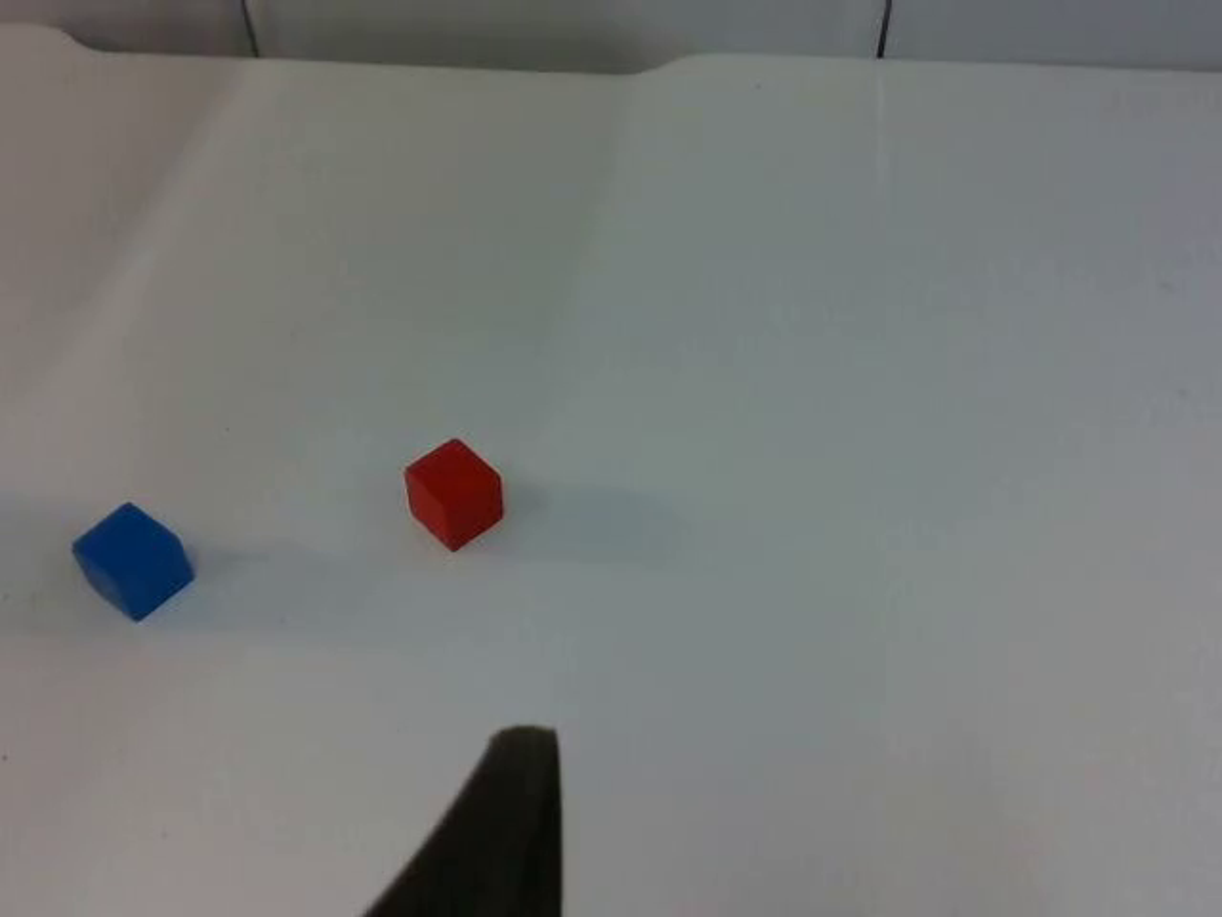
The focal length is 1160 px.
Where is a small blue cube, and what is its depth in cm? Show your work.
Position in the image: (130, 562)
Edge pixels: (103, 520), (165, 602)
Span in the image = √((165 - 103)² + (602 - 520)²) = 103 px
True span ≈ 4.1 cm
Distance = focal length · true span / span in the image = 1160 · 4.1 / 103 = 46.2 cm
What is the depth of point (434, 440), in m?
0.534
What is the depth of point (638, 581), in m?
0.481
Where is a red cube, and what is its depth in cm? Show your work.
Position in the image: (451, 495)
Edge pixels: (429, 453), (481, 534)
Span in the image = √((481 - 429)² + (534 - 453)²) = 96 px
True span ≈ 4.0 cm
Distance = focal length · true span / span in the image = 1160 · 4.0 / 96 = 48.3 cm
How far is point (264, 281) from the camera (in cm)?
60.6
